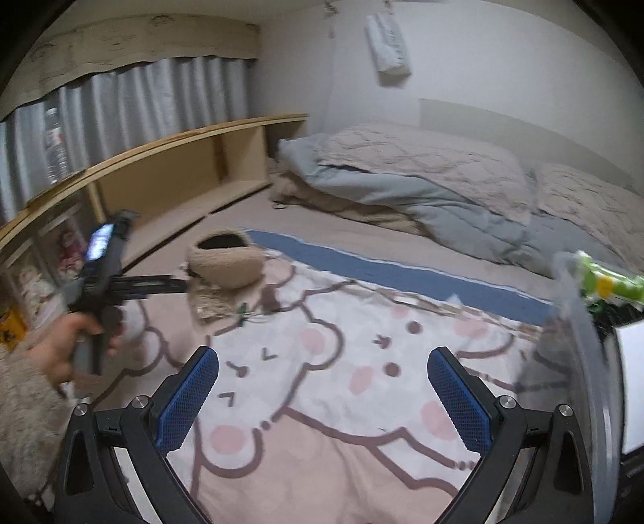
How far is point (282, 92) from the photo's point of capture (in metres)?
1.012

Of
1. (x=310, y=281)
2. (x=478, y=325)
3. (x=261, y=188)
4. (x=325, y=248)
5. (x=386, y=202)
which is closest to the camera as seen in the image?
(x=478, y=325)

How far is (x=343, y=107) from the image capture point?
0.948m

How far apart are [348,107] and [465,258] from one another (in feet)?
2.832

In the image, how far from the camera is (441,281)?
450 mm

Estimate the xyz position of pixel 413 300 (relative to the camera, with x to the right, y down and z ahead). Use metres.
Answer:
(0.146, 0.036, 0.390)

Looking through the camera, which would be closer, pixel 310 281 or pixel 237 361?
pixel 237 361

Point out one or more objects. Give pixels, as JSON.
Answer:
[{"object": "clear storage bin", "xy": [584, 331]}, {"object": "green packet", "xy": [604, 282]}]

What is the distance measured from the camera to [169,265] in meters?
0.535

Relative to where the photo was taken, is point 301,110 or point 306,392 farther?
point 301,110

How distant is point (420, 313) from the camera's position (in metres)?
0.377

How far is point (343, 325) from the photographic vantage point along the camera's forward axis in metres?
0.391

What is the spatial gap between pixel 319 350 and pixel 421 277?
9.92 inches

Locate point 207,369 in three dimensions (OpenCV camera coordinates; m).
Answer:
(-0.051, 0.039, 0.094)

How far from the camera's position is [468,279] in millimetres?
452

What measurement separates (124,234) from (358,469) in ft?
1.207

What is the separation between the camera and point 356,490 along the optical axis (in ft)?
0.606

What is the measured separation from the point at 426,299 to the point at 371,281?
0.376ft
